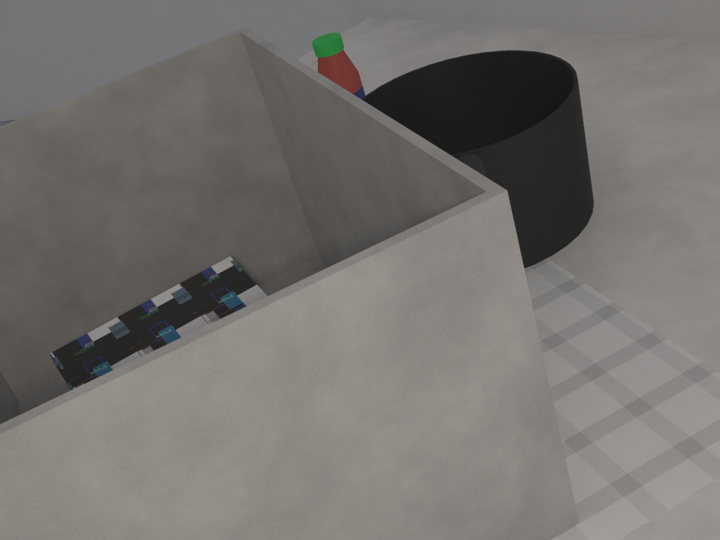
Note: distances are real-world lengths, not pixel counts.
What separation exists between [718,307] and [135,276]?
18.15 inches

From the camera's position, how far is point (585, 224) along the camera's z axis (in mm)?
782

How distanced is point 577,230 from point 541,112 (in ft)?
0.447

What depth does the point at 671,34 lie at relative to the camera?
105.6 centimetres

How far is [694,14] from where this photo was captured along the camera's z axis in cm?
102.1

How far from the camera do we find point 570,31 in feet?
3.776

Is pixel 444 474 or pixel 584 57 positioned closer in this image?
pixel 444 474

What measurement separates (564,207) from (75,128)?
38.8 centimetres

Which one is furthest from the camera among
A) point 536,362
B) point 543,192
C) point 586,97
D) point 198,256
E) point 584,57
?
point 584,57

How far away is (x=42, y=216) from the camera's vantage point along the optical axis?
741 millimetres

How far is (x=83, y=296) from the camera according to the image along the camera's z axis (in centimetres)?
78.1

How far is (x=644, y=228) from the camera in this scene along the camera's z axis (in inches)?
29.88

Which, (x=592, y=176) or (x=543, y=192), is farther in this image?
(x=592, y=176)

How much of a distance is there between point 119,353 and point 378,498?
28.9cm

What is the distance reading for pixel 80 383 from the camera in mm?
664

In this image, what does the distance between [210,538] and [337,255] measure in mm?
376

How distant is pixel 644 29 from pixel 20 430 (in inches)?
35.76

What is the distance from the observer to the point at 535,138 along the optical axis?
0.706 meters

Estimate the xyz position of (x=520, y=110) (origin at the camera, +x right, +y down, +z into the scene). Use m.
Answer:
(0.148, -0.147, 0.867)

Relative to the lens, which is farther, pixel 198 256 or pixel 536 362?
pixel 198 256

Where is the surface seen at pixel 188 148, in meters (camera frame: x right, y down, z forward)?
(-0.140, -0.099, 0.766)

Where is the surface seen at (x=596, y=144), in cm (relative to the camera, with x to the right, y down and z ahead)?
(22.6, -12.0, 89.7)

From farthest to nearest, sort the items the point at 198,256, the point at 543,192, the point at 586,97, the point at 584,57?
the point at 584,57 > the point at 586,97 > the point at 198,256 > the point at 543,192
